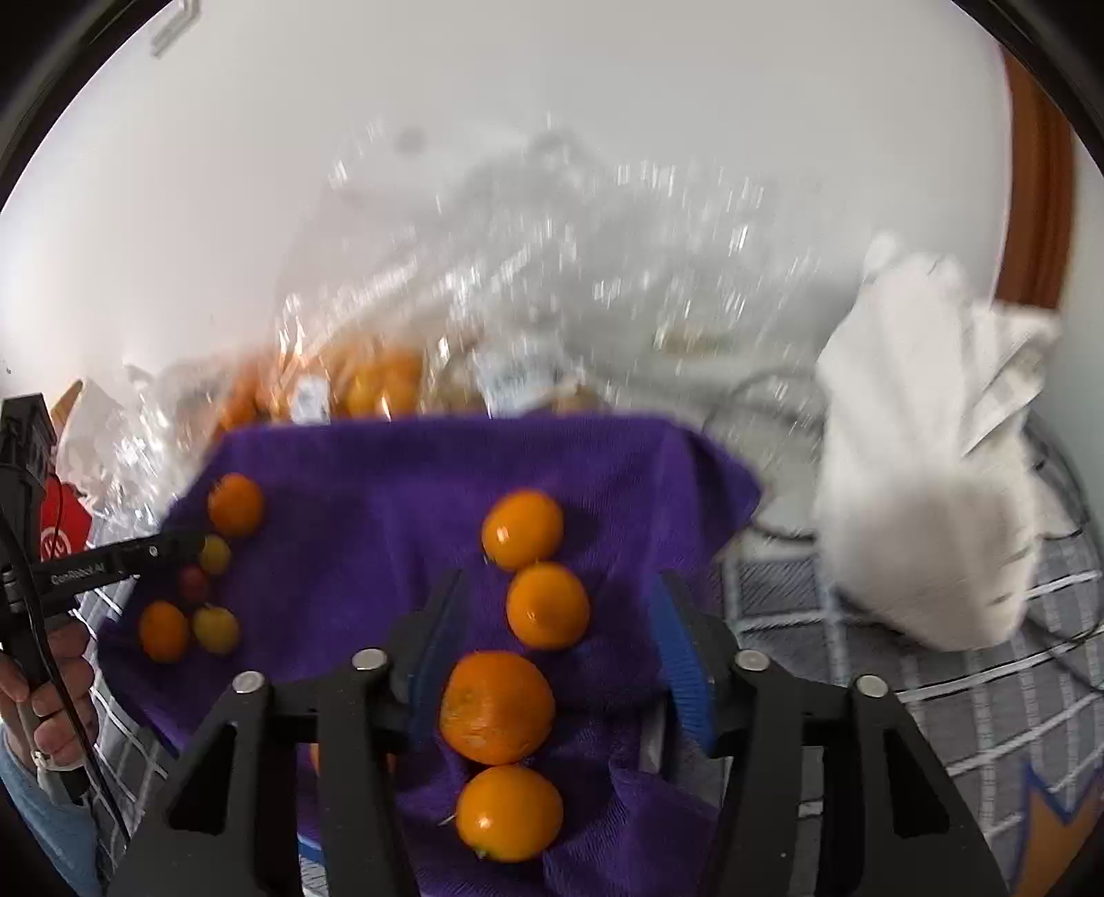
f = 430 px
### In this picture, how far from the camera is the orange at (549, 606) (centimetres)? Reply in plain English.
The distance from the camera to the orange at (549, 606) is 14.6 centimetres.

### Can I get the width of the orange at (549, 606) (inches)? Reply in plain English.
The orange at (549, 606) is roughly 1.2 inches across.

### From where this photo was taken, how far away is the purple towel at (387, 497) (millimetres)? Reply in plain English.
Looking through the camera, the purple towel at (387, 497) is about 227 millimetres away.

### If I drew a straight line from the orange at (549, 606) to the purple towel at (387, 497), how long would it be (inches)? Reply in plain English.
In the real scene, the orange at (549, 606) and the purple towel at (387, 497) are separated by 5.1 inches, point to point.

